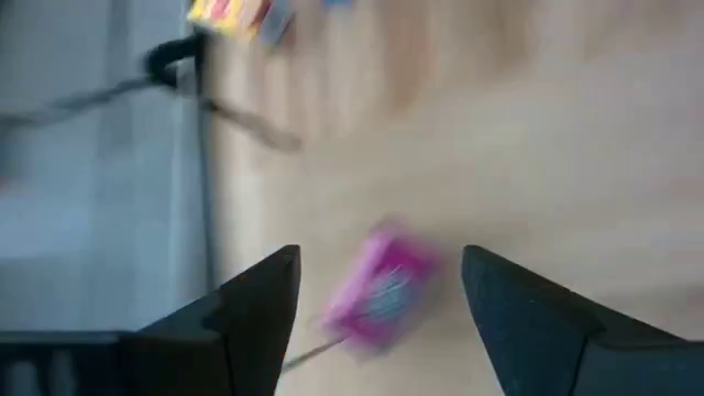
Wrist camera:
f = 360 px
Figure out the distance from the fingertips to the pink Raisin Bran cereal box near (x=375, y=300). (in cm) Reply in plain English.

Roughly 11.5 cm.

